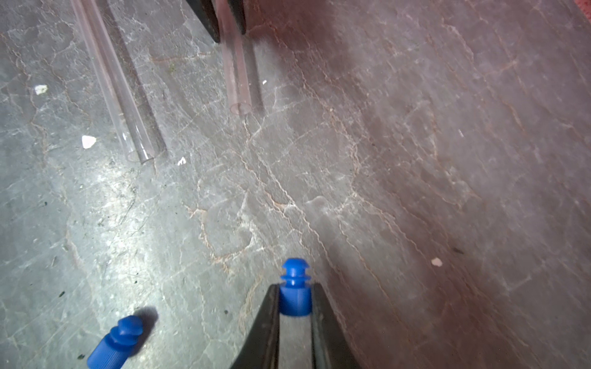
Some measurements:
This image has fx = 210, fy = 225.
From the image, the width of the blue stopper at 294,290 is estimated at 1.3 cm.
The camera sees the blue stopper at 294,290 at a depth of 9.0 cm.
